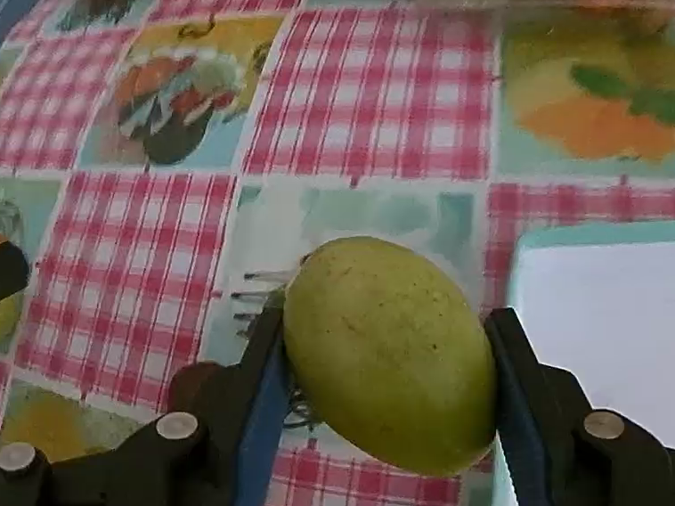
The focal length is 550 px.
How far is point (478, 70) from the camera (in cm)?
26.5
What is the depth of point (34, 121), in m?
0.32
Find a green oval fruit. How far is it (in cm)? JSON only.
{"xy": [387, 348], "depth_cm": 8.7}
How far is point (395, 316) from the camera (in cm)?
8.9
